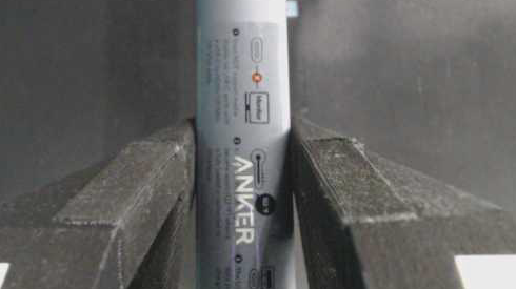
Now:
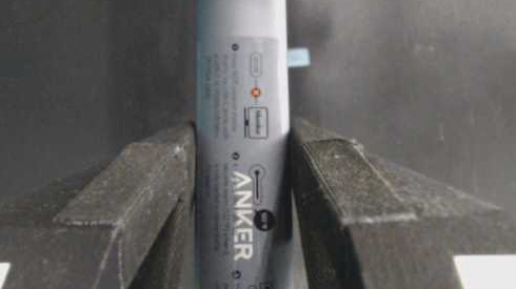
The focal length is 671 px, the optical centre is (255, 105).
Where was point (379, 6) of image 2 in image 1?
out of view
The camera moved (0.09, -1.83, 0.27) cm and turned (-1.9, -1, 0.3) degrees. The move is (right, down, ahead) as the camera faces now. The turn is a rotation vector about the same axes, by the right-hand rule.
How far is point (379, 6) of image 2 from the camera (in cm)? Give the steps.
In image 1: out of view, so can't triangulate
Depth by eye ≈ 18.5 cm
